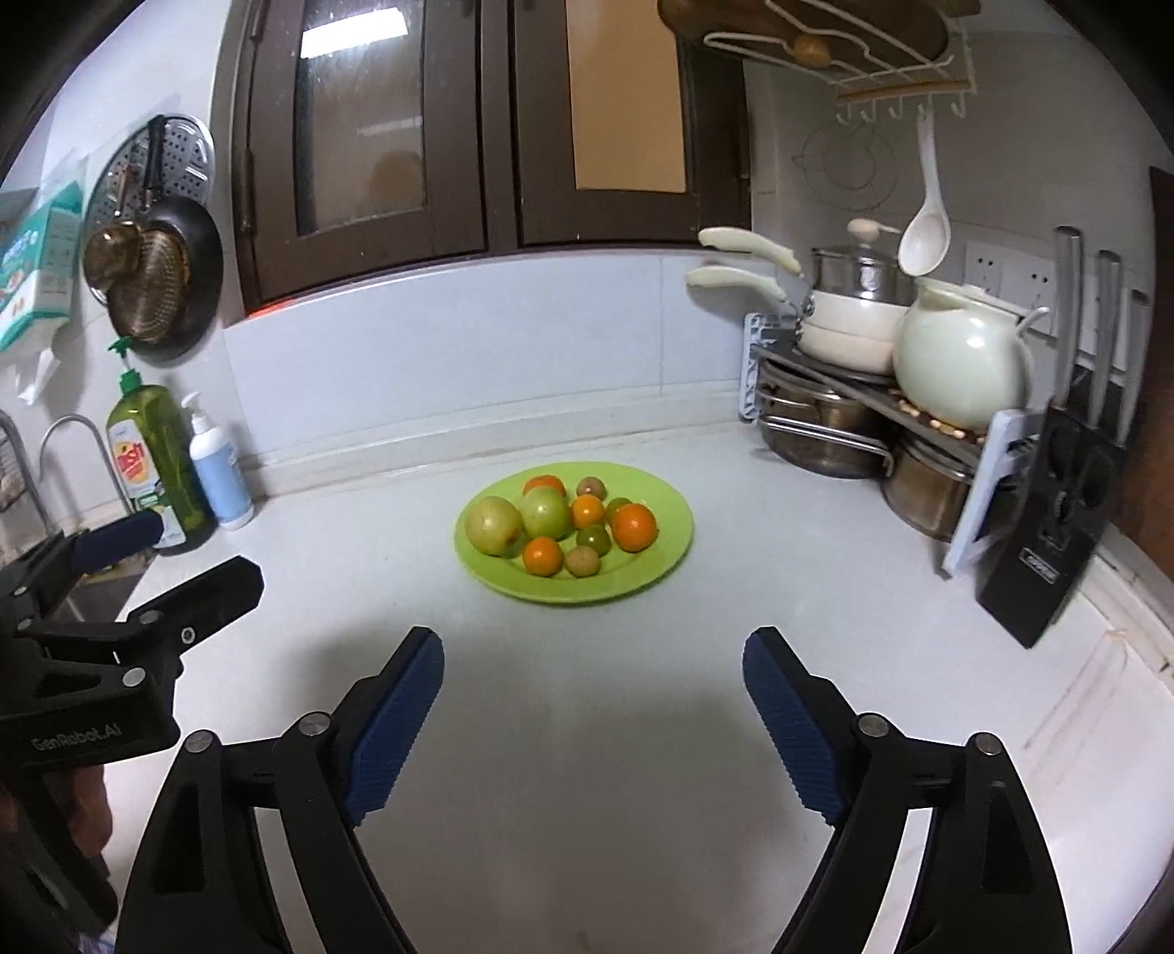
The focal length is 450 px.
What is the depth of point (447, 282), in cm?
47.6
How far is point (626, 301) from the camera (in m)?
0.545
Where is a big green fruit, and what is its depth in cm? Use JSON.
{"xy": [544, 508], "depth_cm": 39.2}
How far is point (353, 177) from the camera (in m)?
0.425
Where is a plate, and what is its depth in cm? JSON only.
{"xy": [621, 574], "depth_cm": 36.0}
